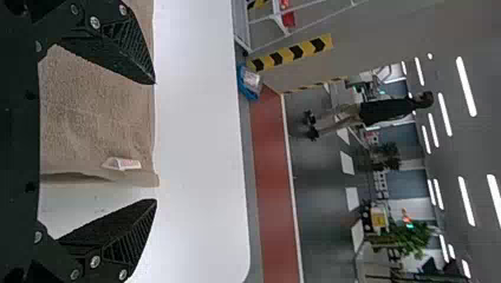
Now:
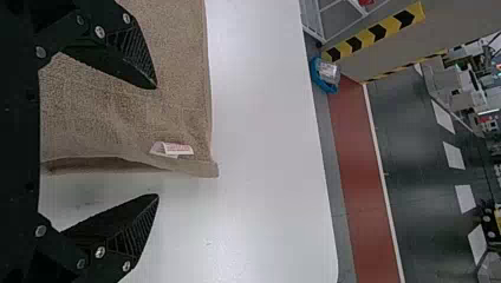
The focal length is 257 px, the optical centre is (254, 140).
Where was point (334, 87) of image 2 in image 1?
[256, 96]
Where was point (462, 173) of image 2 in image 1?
[351, 178]
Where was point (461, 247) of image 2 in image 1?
[345, 238]
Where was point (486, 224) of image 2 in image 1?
[364, 219]
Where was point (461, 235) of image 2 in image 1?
[346, 228]
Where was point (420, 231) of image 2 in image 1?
[317, 227]
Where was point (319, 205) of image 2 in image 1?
[239, 208]
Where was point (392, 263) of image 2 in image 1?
[294, 256]
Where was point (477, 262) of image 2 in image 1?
[356, 250]
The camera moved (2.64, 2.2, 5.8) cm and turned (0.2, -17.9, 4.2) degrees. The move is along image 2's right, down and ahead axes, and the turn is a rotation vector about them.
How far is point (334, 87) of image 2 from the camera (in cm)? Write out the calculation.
In image 1: (256, 96)
Lens distortion: small
Without the rotation = (256, 96) rotated by (-0.2, 17.9, -4.2) degrees = (336, 92)
Disparity in y = 92 - 87 = 5 px, too small to triangulate
Estimated depth ≈ 214.1 cm
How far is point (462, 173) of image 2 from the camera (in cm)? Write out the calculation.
In image 1: (351, 178)
Lens distortion: small
Without the rotation = (351, 178) rotated by (-0.2, 17.9, -4.2) degrees = (462, 175)
Disparity in y = 175 - 173 = 2 px, too small to triangulate
Estimated depth ≈ 608.5 cm
